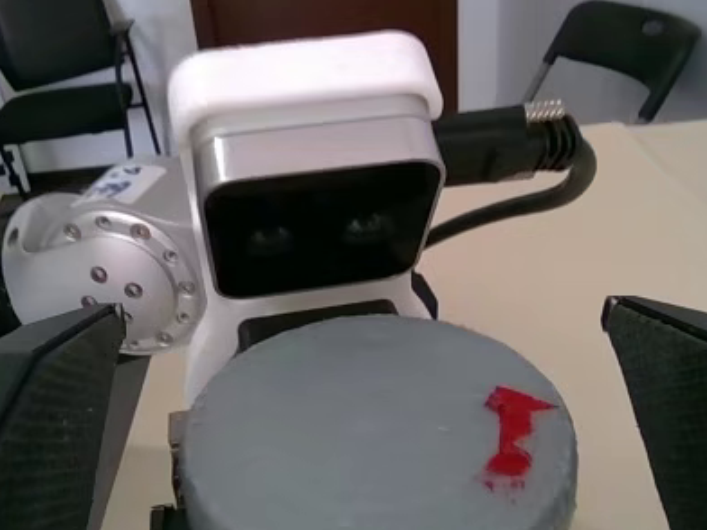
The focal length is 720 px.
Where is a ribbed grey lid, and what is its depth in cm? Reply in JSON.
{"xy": [348, 509], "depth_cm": 6.9}
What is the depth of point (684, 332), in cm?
8.2
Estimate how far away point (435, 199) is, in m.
0.124
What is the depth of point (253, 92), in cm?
11.5
